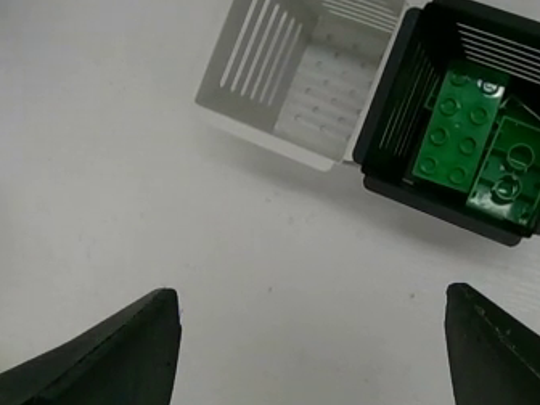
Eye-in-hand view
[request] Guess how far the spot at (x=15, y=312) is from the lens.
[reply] Approx. 46.0 centimetres.
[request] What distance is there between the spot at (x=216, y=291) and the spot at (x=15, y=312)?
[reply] Approx. 15.5 centimetres.
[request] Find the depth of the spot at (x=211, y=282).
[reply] Approx. 40.6 centimetres.
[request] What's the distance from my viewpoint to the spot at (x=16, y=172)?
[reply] Approx. 46.0 centimetres.
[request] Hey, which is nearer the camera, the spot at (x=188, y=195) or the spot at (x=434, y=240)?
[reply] The spot at (x=434, y=240).
